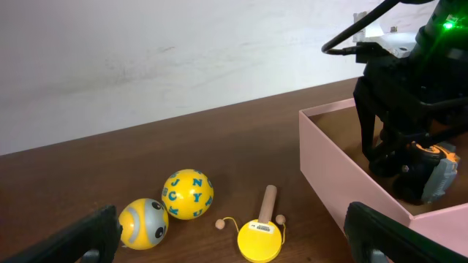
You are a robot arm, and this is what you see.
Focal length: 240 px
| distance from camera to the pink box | 10.0 inches |
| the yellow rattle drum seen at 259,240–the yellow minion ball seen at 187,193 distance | 3.8 inches |
